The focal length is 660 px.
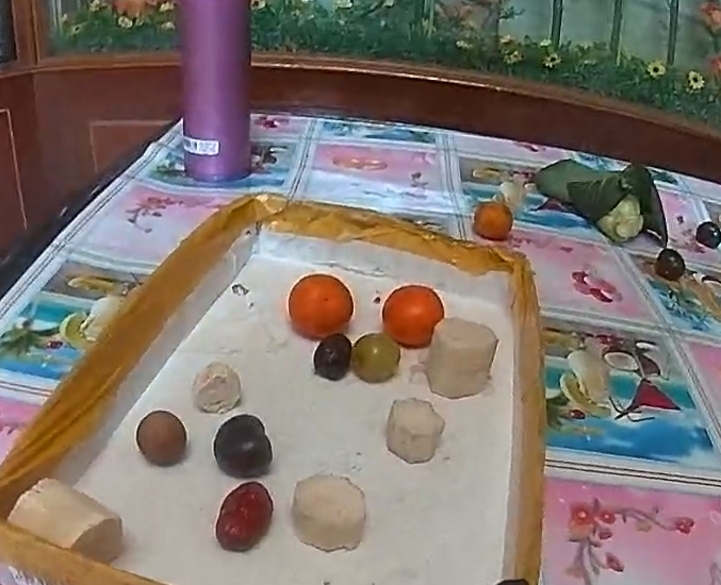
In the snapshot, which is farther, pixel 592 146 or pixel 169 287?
pixel 592 146

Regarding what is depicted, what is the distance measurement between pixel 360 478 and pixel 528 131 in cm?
127.2

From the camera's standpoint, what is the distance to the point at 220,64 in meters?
0.543

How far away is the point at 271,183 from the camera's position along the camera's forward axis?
590 mm

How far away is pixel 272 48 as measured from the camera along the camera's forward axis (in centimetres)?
139.3

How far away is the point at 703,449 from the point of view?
1.067 ft

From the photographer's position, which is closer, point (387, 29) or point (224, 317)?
point (224, 317)

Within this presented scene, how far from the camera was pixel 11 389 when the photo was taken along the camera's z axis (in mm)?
296

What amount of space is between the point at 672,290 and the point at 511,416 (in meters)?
0.261

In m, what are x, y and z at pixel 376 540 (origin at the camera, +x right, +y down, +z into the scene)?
(0.008, 0.096, 0.243)

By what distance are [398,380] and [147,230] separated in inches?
9.73

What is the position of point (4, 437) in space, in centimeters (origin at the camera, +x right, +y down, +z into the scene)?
(-16.4, 6.5, 26.6)

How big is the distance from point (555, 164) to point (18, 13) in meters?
1.314

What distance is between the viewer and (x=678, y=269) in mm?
512

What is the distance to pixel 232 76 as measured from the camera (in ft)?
1.817

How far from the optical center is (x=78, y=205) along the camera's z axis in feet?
1.612

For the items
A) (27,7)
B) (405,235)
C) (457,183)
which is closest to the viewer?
(405,235)

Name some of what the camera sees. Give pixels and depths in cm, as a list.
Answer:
- purple flask [216,61]: 54.1 cm
- red date [240,516]: 23.0 cm
- shallow yellow-rimmed tray [527,413]: 28.9 cm
- green fruit [375,357]: 33.1 cm
